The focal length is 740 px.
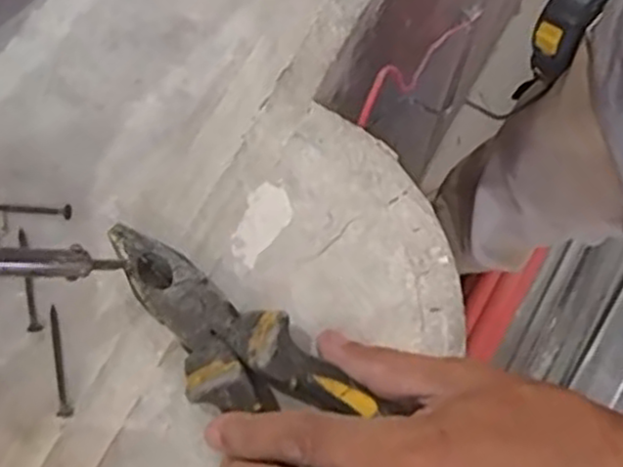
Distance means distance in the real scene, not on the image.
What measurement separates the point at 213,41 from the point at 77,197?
0.100 m

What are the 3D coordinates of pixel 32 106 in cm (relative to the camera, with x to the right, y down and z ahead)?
(-13.4, -6.1, 34.9)

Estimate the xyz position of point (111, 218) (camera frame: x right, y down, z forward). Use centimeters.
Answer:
(-9.1, -0.7, 33.1)

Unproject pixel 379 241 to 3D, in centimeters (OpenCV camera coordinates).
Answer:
(3.0, 0.4, 32.5)

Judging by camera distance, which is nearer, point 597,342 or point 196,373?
point 196,373

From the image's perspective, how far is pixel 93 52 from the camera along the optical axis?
356mm

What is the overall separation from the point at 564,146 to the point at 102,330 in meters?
0.369

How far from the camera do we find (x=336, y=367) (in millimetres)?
291

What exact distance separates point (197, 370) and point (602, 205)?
0.377 meters

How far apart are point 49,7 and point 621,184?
384mm

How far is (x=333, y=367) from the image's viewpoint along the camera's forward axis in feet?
0.954

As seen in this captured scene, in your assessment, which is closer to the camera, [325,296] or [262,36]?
[325,296]

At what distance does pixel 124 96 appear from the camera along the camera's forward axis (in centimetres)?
34.9

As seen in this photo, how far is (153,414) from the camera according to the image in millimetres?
302

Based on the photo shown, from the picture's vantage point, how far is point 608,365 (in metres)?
1.036

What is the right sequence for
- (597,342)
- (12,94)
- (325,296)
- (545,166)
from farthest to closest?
(597,342) > (545,166) > (12,94) > (325,296)

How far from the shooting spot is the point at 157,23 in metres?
0.360

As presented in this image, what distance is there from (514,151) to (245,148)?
0.321 meters

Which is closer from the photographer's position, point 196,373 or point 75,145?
point 196,373

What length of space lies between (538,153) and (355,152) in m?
0.274

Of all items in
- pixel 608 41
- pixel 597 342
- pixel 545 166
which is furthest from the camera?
pixel 597 342

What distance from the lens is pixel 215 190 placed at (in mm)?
334

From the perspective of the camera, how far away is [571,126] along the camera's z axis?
0.532 metres
